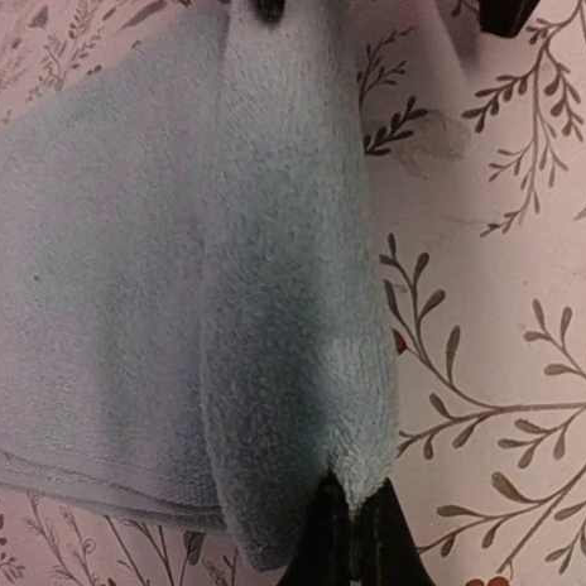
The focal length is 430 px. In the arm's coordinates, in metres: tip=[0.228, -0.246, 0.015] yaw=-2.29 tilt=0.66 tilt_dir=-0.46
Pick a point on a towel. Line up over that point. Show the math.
Towel: pixel (174, 358)
Spot straight below the gripper: (366, 481)
Offset right in the image ≈ -0.057 m
Offset up in the image ≈ 0.032 m
Image right, in the arm's axes = (cos(yaw), sin(yaw)) = (cos(-2.29), sin(-2.29)) = (-0.659, -0.752)
Image up, in the arm's axes = (-sin(yaw), cos(yaw)) = (0.752, -0.659)
Move = offset right · image right + offset up · image up = -0.057 · (-0.659, -0.752) + 0.032 · (0.752, -0.659) = (0.062, 0.022) m
Goal = tip + move = (0.228, -0.246) + (0.062, 0.022) = (0.290, -0.224) m
Length of the move = √(0.062² + 0.022²) = 0.066 m
Lined up before moving (within 0.02 m)? 0.066 ≥ 0.02, so no
